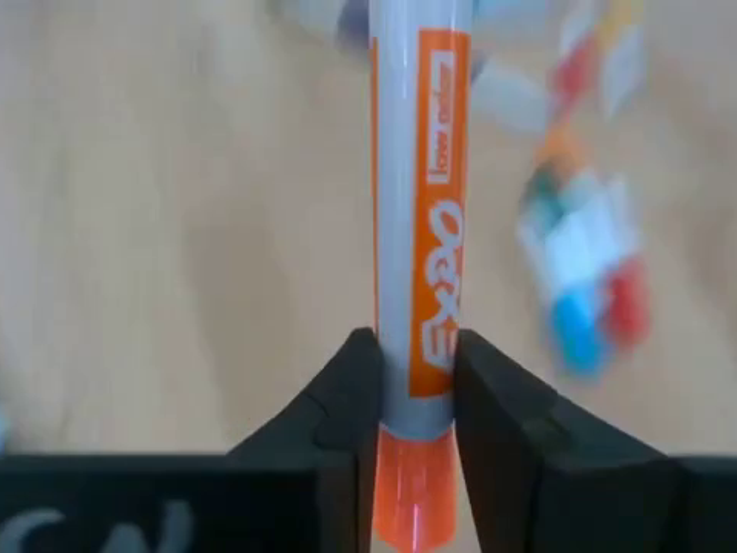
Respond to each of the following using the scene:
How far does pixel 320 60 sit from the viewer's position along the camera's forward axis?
310 millimetres

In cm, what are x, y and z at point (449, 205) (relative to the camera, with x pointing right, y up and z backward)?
(1.5, 1.3, -9.2)

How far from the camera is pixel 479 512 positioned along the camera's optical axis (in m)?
0.09

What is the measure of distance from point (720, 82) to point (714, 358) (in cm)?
19.1

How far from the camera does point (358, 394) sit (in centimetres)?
7.4

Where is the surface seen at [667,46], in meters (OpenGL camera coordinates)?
(0.198, 0.152, -0.326)

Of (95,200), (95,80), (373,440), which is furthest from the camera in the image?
(95,80)

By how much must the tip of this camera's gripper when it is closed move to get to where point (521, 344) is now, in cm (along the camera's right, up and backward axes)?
(6.1, -1.4, -12.4)

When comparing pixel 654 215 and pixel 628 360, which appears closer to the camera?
pixel 628 360

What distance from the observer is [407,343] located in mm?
96

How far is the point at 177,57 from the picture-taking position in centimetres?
30.8

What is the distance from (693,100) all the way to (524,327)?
0.647ft

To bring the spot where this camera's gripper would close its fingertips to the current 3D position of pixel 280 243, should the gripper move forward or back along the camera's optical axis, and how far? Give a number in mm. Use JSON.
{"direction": "forward", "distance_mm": 143}

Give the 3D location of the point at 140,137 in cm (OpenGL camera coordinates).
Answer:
(-12.8, 7.8, -28.0)

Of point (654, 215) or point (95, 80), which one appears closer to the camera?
point (654, 215)

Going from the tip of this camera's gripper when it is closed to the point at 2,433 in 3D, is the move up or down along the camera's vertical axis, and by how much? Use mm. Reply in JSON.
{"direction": "down", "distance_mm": 48}

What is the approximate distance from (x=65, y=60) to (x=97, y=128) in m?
0.06

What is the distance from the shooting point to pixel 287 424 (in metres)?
0.07

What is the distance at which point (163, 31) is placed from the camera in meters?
0.32

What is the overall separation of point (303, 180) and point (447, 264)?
190mm

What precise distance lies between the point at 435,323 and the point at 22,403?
8.07 inches

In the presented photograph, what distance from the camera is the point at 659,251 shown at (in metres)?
0.26

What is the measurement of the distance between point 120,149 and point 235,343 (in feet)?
0.44

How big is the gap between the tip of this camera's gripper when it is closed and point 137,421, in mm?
156

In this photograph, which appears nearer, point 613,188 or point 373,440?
point 373,440

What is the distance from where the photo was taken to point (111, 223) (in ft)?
0.84

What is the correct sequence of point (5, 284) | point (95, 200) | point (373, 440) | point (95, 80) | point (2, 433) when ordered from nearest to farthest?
point (373, 440) → point (2, 433) → point (5, 284) → point (95, 200) → point (95, 80)
